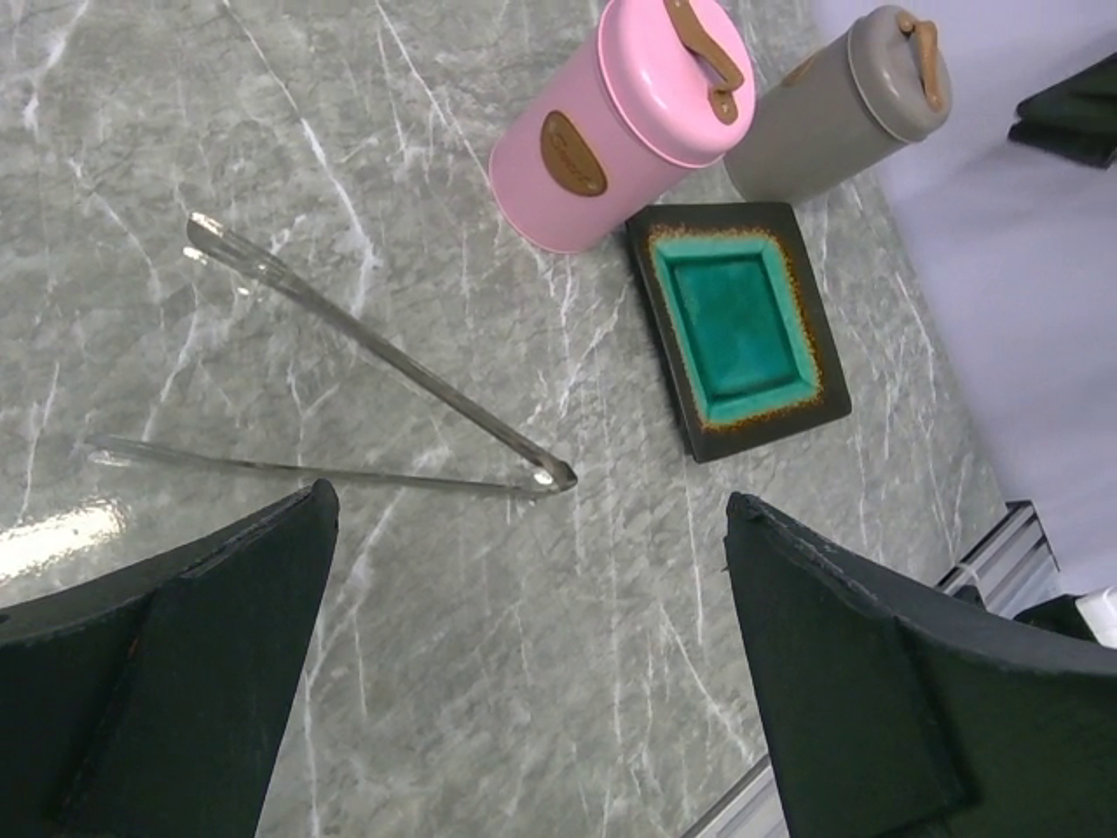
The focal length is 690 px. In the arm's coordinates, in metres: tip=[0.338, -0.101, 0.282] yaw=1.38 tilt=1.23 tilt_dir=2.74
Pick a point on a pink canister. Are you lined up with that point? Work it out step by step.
Pink canister: pixel (653, 96)
Where the gripper would land if lowered straight down: (290, 574)
Error right in the image ≈ 0.128 m
Error up in the image ≈ 0.252 m
Image right, in the arm's axes = (cos(yaw), sin(yaw)) = (cos(1.38), sin(1.38)) = (0.190, 0.982)
Image up, in the arm's axes = (-sin(yaw), cos(yaw)) = (-0.982, 0.190)
Move = error right × image right + error up × image up = 0.128 × (0.190, 0.982) + 0.252 × (-0.982, 0.190) = (-0.223, 0.174) m
New position = tip + move = (0.338, -0.101) + (-0.223, 0.174) = (0.115, 0.073) m
Length of the move = √((-0.223)² + 0.174²) = 0.283 m
Lined up (within 0.02 m)? 0.283 ≥ 0.02, so no
